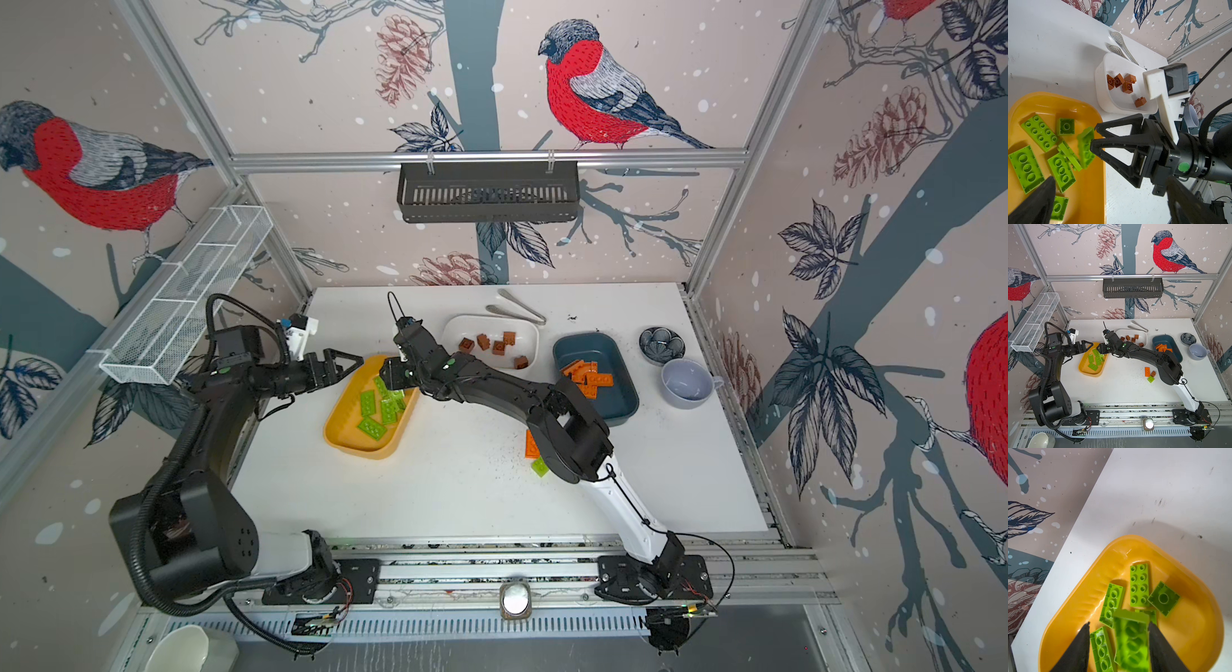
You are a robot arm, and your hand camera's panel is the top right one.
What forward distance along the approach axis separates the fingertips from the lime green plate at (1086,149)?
11.0 centimetres
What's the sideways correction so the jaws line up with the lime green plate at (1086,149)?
left: 4.1 centimetres
